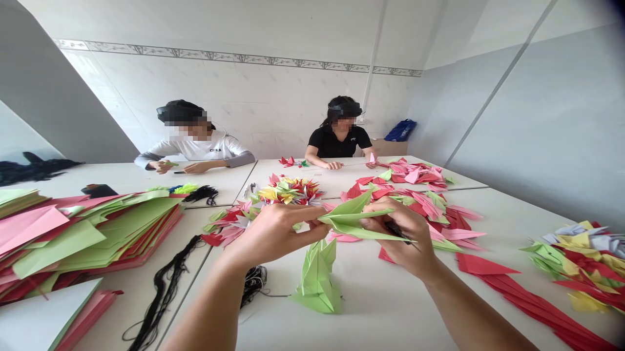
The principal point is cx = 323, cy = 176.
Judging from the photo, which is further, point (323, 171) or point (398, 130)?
point (398, 130)

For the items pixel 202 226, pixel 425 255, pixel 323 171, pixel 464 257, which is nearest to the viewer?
pixel 425 255

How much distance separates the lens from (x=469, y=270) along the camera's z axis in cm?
37.3

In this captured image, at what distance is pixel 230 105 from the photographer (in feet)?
5.070

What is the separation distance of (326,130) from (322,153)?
240 millimetres

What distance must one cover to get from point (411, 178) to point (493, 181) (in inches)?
50.19

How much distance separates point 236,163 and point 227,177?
18.1 centimetres

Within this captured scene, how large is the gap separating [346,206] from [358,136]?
1.195 m

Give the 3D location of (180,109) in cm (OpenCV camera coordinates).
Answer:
(-80.0, -49.9, 86.7)

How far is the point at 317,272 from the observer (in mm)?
320

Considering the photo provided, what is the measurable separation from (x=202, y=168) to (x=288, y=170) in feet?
1.584

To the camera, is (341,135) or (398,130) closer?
(341,135)

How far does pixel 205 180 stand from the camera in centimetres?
79.1

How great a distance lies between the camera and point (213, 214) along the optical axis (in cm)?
53.4

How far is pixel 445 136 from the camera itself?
5.360 feet

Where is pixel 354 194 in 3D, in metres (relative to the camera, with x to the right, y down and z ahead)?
(0.133, 0.101, 0.639)

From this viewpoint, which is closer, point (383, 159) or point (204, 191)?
point (204, 191)

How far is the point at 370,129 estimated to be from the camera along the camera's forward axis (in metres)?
2.171

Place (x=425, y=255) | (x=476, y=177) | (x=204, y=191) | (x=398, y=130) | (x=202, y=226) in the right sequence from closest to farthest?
1. (x=425, y=255)
2. (x=202, y=226)
3. (x=204, y=191)
4. (x=476, y=177)
5. (x=398, y=130)

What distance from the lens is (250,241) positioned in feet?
0.565

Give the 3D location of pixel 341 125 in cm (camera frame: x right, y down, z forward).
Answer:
(13.7, -48.9, 112.8)

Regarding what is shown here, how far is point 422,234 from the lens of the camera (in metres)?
0.169

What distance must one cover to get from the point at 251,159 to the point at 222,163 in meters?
0.175
